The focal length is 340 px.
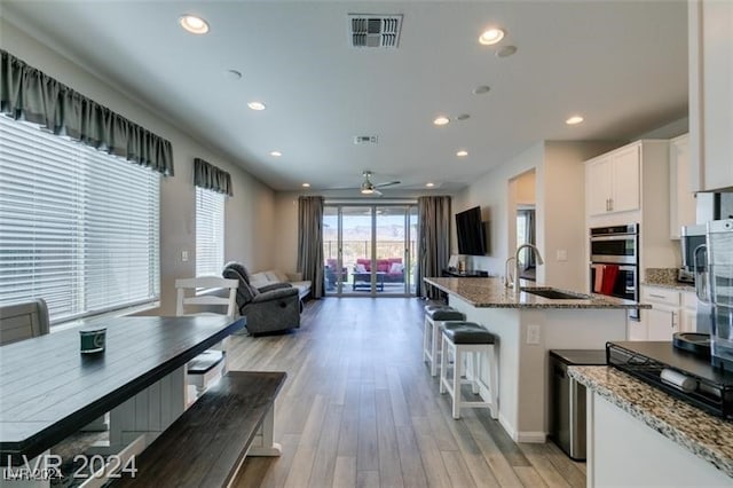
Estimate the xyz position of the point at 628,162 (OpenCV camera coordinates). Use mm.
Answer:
(2945, -921, 3807)

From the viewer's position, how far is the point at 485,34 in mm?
2258

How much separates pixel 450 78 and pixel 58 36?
287 cm

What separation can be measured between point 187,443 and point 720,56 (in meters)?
2.13

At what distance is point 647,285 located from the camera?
3643 mm

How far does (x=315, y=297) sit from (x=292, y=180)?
292cm

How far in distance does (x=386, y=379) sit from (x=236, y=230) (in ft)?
13.6

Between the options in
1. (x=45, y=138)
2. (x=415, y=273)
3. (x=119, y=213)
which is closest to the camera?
(x=45, y=138)

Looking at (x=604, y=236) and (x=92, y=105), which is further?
(x=604, y=236)

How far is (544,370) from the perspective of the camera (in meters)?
2.29

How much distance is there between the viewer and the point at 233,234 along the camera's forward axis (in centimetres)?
600

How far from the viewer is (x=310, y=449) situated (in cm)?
219

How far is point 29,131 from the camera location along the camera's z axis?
2.37 meters

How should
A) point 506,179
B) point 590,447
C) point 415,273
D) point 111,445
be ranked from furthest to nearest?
point 415,273 → point 506,179 → point 111,445 → point 590,447

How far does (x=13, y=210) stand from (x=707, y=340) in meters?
3.62

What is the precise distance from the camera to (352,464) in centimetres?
203

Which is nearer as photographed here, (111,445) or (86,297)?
(111,445)

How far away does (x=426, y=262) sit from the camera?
8.45m

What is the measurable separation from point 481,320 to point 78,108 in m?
3.70

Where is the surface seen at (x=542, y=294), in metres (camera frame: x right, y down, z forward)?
(1.60, 0.46, 3.07)

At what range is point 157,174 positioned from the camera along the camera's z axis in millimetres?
3781

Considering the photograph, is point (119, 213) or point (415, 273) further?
point (415, 273)

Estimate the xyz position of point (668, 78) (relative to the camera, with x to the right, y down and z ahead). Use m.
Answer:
(2.55, -1.40, 2.86)
